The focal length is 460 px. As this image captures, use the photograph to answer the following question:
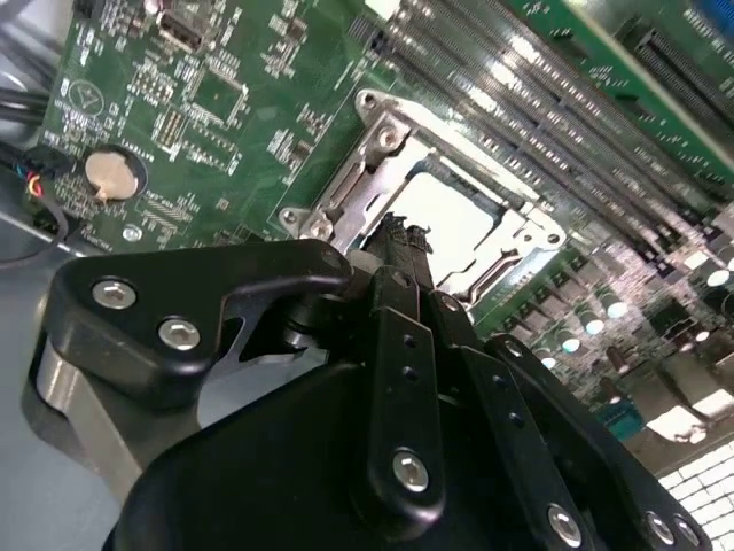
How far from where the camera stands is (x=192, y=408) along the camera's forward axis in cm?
7.2

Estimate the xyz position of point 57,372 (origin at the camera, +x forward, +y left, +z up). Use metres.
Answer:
(0.070, 0.047, -0.015)

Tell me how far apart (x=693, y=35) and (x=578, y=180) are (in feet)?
0.183

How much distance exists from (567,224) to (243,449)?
6.44 inches

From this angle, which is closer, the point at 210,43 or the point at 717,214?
the point at 210,43

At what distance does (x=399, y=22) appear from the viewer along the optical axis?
0.143 metres

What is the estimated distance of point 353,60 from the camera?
154mm

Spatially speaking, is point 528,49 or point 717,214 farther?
point 717,214

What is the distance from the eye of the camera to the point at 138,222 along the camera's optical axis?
19.1 centimetres

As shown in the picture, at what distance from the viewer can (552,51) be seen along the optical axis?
0.146 m

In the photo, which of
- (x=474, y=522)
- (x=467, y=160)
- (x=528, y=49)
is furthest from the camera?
(x=467, y=160)

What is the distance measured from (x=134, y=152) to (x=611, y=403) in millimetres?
257

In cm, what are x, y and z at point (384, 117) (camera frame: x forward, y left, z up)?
(15.9, -0.7, 5.5)

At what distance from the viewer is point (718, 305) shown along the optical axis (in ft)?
0.651

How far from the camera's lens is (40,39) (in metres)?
0.167

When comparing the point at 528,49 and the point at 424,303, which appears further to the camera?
the point at 528,49

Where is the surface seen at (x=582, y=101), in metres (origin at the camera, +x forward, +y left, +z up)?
(0.155, -0.075, 0.059)

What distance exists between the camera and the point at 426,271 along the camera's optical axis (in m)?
0.138

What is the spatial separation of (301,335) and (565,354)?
16.4 centimetres

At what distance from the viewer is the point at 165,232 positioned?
7.61 inches

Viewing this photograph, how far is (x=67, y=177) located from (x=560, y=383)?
0.193 metres

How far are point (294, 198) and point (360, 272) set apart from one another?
72 mm

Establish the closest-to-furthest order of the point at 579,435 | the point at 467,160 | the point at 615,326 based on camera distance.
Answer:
1. the point at 579,435
2. the point at 467,160
3. the point at 615,326
